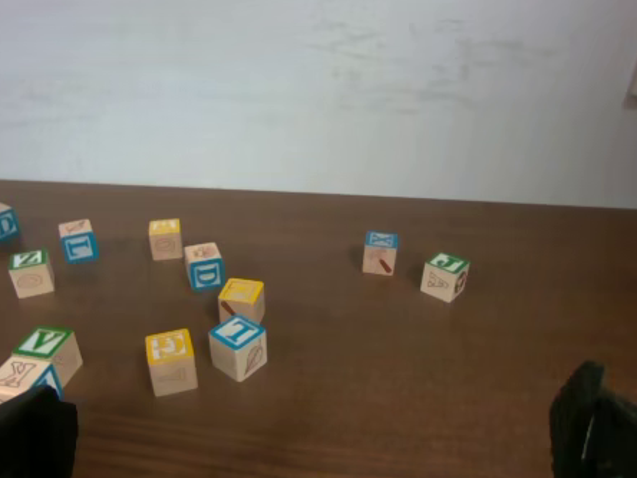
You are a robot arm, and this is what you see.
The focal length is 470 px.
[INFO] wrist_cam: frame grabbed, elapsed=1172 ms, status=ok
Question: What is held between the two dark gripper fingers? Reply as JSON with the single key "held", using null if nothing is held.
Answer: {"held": null}

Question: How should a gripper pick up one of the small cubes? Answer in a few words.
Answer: Grip gently by two opposite sides.

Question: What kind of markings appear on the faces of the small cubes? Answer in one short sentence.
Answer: The cubes are marked with letters and small pictures, some with coloured borders or backgrounds.

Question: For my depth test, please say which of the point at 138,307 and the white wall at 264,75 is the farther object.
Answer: white wall at 264,75

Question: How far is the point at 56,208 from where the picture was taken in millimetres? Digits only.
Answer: 572

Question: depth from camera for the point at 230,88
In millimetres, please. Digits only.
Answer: 583

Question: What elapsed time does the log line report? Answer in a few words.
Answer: 1172 ms

